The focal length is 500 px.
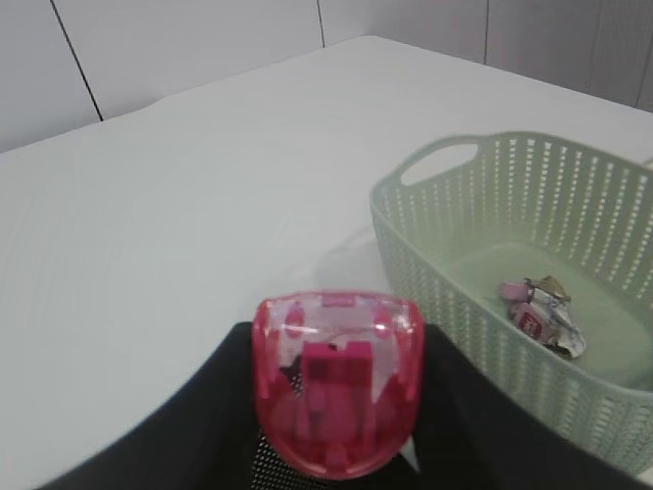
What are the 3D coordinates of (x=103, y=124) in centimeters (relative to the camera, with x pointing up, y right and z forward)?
(15.2, -32.5, 73.4)

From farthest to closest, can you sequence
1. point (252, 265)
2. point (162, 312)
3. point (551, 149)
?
point (252, 265), point (162, 312), point (551, 149)

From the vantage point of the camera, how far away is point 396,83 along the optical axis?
72.1 centimetres

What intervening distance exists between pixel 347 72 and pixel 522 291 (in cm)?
54.8

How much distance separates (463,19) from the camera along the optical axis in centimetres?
106.9

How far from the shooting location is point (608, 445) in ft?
0.684

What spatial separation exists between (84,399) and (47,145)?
0.481 meters

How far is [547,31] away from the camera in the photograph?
1.233 meters

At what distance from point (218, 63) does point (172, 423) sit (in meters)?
0.817

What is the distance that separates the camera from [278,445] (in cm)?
10.8

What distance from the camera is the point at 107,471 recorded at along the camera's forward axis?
0.210ft

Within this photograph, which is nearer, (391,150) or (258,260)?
(258,260)

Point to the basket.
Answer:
(408, 235)

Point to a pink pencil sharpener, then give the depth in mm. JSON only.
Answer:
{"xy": [338, 395], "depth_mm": 107}

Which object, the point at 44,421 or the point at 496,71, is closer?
the point at 44,421

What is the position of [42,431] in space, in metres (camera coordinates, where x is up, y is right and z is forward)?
(-0.126, -0.178, 0.316)

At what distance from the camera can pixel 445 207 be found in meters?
0.372

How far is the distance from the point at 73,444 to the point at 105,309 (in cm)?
11.9

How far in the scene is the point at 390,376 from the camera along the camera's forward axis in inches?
4.17
